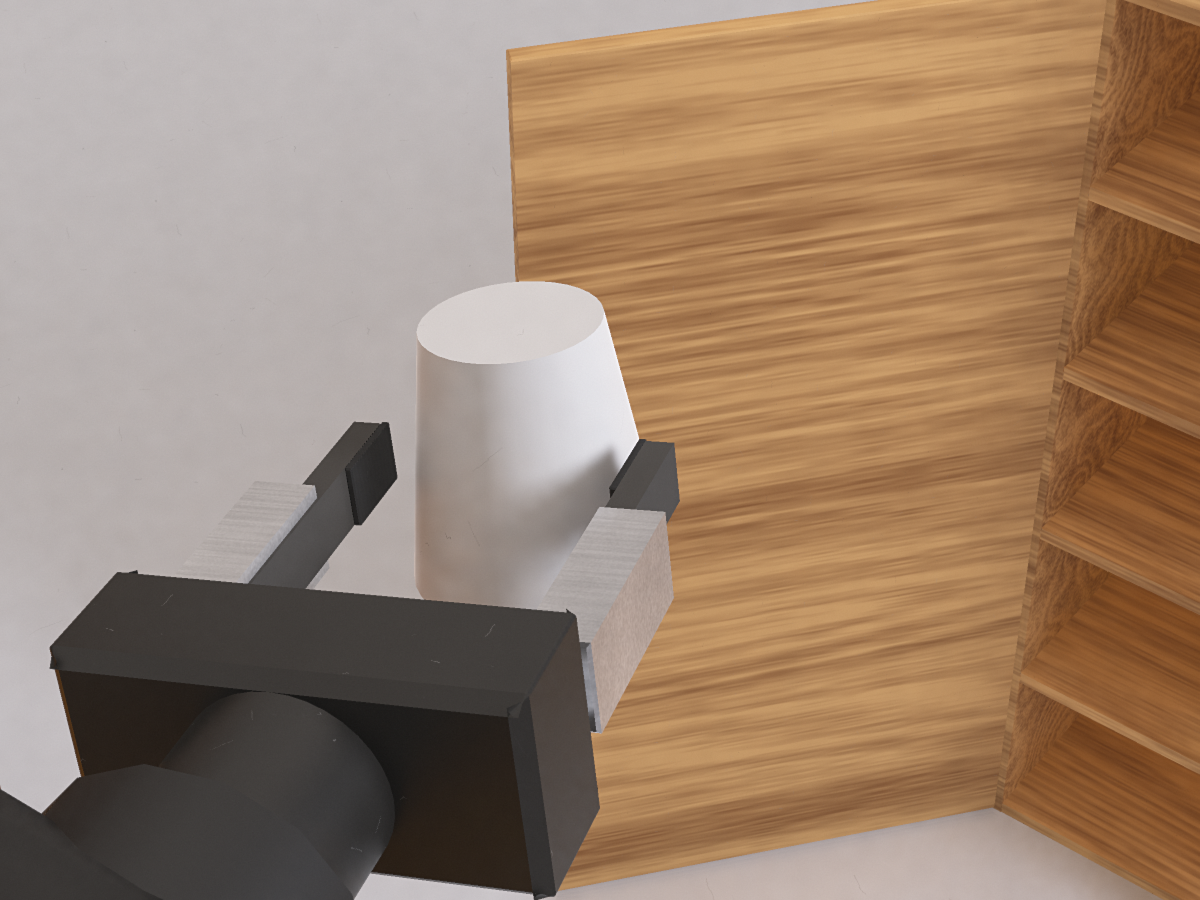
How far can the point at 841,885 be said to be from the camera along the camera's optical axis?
189.7 centimetres

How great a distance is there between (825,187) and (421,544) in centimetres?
84.0

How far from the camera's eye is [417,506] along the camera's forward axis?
2.381 ft

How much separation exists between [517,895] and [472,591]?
1.220m

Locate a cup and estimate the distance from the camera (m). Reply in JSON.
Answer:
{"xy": [512, 439], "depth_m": 0.691}

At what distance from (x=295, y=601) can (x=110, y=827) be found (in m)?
0.107

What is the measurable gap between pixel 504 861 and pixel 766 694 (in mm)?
1238

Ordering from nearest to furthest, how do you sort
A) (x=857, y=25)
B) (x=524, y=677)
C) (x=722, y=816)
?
1. (x=524, y=677)
2. (x=857, y=25)
3. (x=722, y=816)

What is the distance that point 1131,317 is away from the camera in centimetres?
170.2

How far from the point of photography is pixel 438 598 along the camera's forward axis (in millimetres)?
723

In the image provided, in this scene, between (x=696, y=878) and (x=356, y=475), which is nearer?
(x=356, y=475)

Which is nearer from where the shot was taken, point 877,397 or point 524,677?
point 524,677

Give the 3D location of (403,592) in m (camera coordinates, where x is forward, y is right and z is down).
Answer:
(2.154, -0.173, 0.125)

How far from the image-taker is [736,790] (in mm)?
1866

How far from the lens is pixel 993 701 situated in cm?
187.0

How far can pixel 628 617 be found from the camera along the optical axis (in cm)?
63.0

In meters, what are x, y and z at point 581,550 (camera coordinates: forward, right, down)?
(0.642, -0.005, 0.026)

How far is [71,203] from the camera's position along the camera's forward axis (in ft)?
8.596
